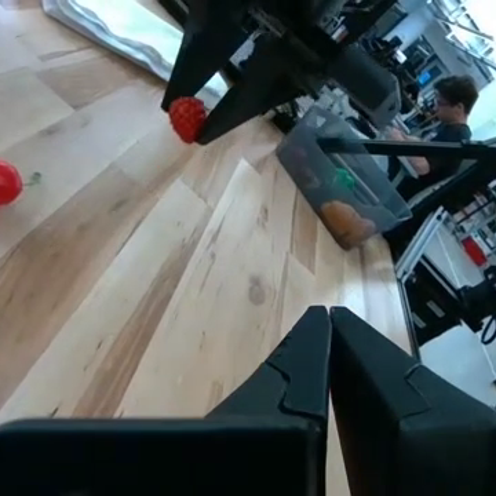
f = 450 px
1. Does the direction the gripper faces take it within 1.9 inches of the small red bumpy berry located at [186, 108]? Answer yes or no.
No.
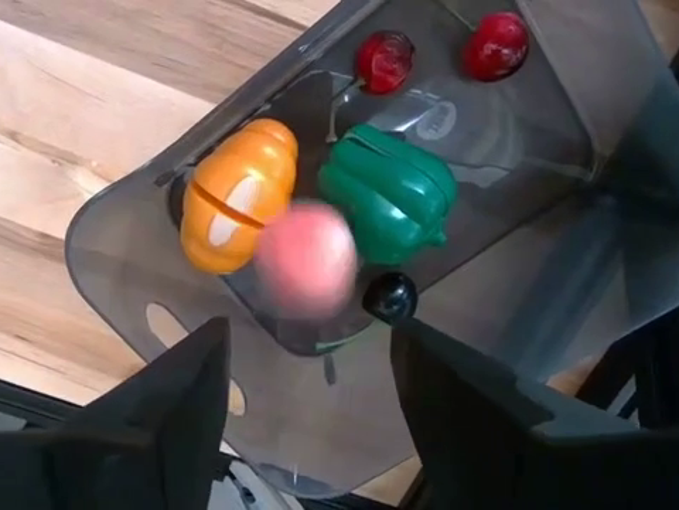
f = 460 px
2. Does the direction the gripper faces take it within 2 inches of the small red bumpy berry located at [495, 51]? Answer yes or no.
No.
